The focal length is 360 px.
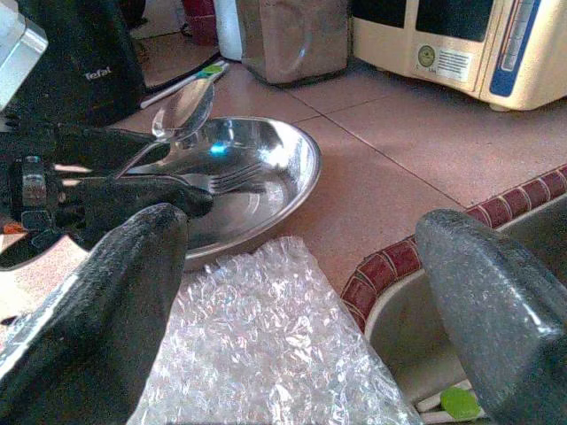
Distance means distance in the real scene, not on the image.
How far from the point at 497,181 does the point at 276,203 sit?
0.15m

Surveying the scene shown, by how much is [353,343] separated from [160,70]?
492 mm

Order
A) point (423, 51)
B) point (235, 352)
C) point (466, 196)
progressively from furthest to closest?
point (423, 51)
point (466, 196)
point (235, 352)

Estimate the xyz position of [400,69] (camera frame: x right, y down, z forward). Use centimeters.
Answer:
(12.2, -14.0, 35.8)

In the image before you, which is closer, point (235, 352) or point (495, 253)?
point (495, 253)

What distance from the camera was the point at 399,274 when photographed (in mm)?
199

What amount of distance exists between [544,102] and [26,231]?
14.19 inches

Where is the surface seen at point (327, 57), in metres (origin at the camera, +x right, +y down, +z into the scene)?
(0.053, -0.168, 0.398)

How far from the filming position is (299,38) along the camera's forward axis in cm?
37.4

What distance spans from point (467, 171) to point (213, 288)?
20.4cm

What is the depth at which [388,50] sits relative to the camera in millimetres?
364

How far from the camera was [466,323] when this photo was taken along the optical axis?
76mm

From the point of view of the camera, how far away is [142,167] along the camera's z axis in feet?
0.82

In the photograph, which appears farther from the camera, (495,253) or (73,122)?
(73,122)

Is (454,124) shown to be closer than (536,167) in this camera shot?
No

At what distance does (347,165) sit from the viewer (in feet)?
0.90

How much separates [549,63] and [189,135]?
0.27 m

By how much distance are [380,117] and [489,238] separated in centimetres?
28.0

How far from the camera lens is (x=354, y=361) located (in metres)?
0.11

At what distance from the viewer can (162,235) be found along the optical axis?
0.270 feet

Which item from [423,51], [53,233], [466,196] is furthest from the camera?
[423,51]

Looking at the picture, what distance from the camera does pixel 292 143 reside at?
0.26m

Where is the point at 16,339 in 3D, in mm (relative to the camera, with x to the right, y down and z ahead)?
(-40, 20, 53)
